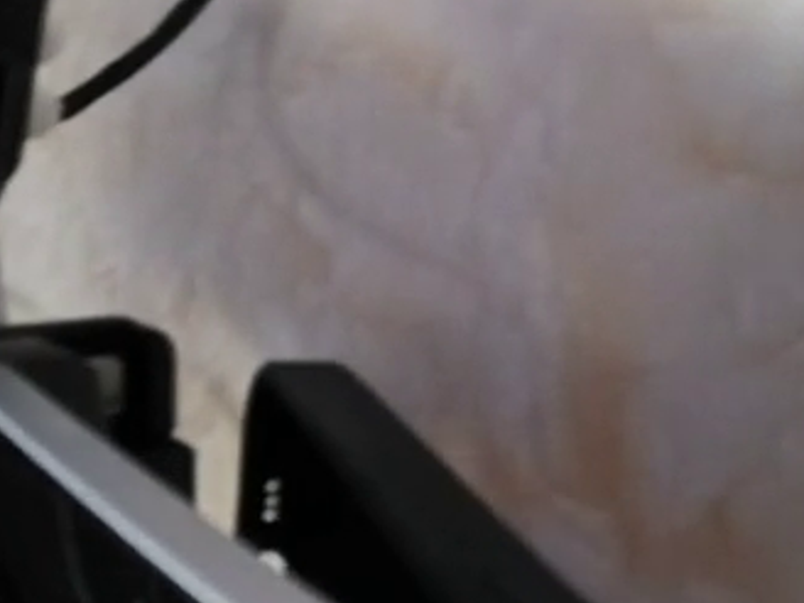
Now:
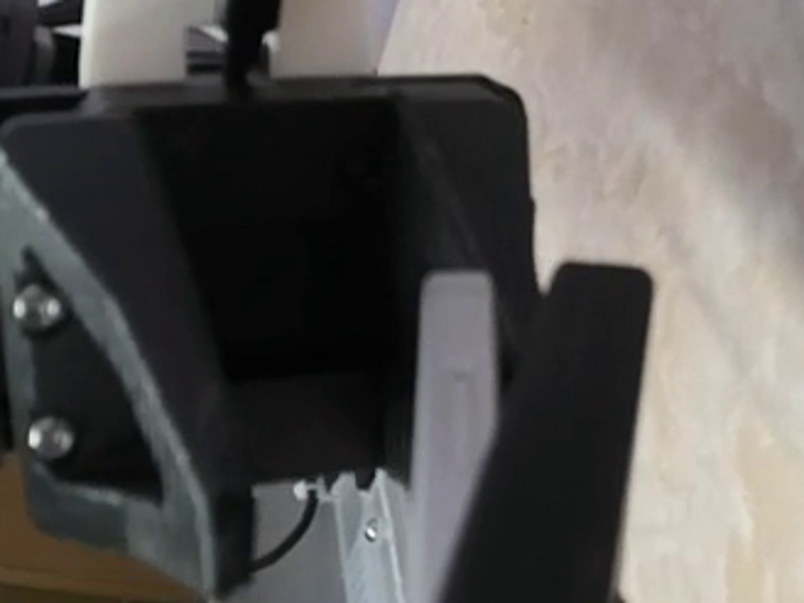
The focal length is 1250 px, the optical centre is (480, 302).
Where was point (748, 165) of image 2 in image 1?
[293, 286]
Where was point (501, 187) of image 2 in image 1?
moved
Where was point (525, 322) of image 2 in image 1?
moved
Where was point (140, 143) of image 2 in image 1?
moved
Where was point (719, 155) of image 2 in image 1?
[264, 277]
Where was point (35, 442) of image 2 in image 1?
moved
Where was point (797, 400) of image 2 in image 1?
hidden
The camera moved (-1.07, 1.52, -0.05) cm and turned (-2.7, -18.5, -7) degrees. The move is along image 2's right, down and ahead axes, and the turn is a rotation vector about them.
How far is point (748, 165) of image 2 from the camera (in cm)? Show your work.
Same point in image 1: (293, 286)
Lens distortion: small
Without the rotation = (293, 286) rotated by (2.7, 18.5, 7) degrees = (706, 229)
Parallax in y = 229 − 165 = 64 px
Pixels from centre = 229 − 302 = -73 px
Depth = (focal length × move down − pixels from centre × move ahead) / parallax = (1250 × 1.52 − (-73) × (-0.05)) / 64 = (1900 − 3.65) / 64 = 1896.35 / 64 = 29.6 cm
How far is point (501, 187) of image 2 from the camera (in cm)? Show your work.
Same point in image 1: it moved, so can't triangulate
Depth ≈ 18.2 cm
